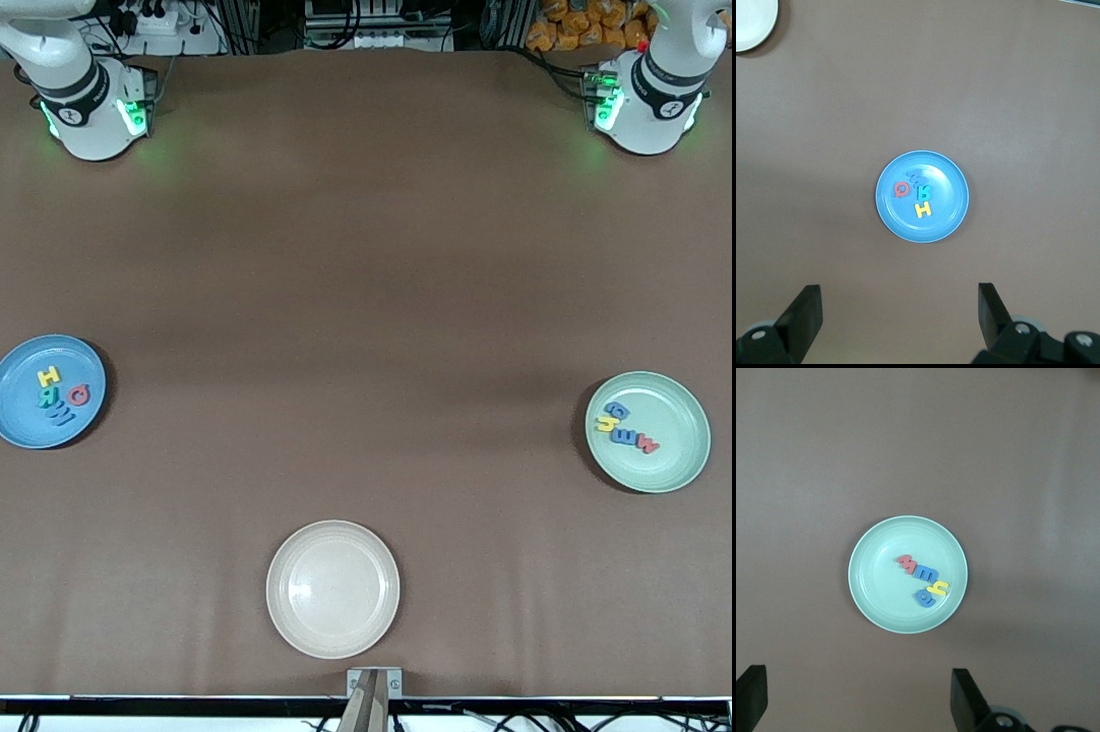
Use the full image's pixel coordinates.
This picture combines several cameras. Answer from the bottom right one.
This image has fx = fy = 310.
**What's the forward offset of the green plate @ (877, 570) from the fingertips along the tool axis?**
0.388 m from the fingertips.

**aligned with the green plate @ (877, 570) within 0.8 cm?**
No

